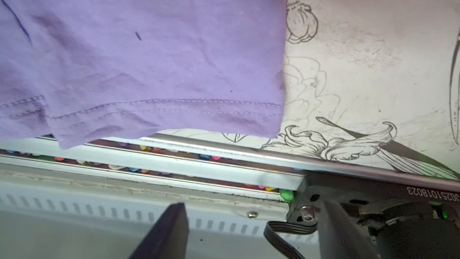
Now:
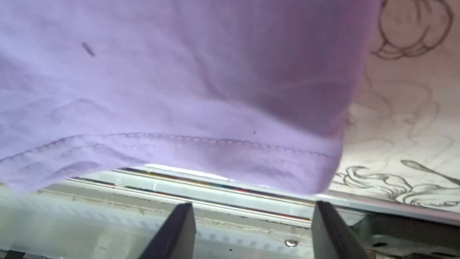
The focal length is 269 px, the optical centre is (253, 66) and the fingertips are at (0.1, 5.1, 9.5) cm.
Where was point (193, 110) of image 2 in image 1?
[194, 77]
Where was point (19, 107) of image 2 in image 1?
[82, 77]
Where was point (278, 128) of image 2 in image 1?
[245, 86]
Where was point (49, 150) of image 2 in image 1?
[92, 113]
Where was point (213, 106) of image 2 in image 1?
[206, 73]
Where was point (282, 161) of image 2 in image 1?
[249, 112]
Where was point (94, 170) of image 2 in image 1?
[118, 133]
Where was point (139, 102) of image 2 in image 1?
[160, 73]
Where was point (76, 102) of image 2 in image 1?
[118, 76]
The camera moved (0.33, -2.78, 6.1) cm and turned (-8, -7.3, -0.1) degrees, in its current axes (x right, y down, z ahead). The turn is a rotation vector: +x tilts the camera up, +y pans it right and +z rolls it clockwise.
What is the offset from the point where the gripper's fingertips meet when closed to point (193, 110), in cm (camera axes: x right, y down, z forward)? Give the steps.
In image 1: (194, 77)
Lens distortion: small
Corrected for the turn = (194, 77) rotated by (8, 7.3, 0.1) degrees = (229, 39)
Parallax in y = 39 - 110 = -71 px
Pixels from centre = 39 - 66 = -27 px
Depth = (focal length * move down - pixels from centre * move ahead) / parallax = (269 * (-2.78) - (-27) * 6.1) / (-71) = (-747.82 - (-164.7)) / (-71) = -583.12 / (-71) = 8.2 cm
Right of the camera = (x - centre x) * depth / focal length = (193 - 253) * 8.2 / 269 = -1.8 cm
Down from the camera = (y - centre y) * depth / focal length = (110 - 66) * 8.2 / 269 = 1.3 cm
From the fingertips = (right, down, depth) - fingertips = (-1.8, 1.3, 8.2) - (0.1, 5.1, 9.5) = (-1.9, -3.8, -1.3) cm
Would the fingertips close on that exact spot? no
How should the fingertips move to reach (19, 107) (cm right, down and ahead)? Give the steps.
In image 1: (82, 77)
Lens distortion: small
Corrected for the turn = (82, 77) rotated by (8, 7.3, 0.1) degrees = (126, 40)
Parallax in x = 126 - 19 = 107 px
Pixels from centre = 126 - 253 = -127 px
Depth = (focal length * move right - pixels from centre * move ahead) / parallax = (269 * 0.33 - (-127) * 6.1) / 107 = (88.77 - (-774.7)) / 107 = 863.47 / 107 = 8.1 cm
Right of the camera = (x - centre x) * depth / focal length = (19 - 253) * 8.1 / 269 = -7.0 cm
Down from the camera = (y - centre y) * depth / focal length = (107 - 66) * 8.1 / 269 = 1.2 cm
From the fingertips = (right, down, depth) - fingertips = (-7.0, 1.2, 8.1) - (0.1, 5.1, 9.5) = (-7.1, -3.9, -1.4) cm
Would the fingertips close on that exact spot? no
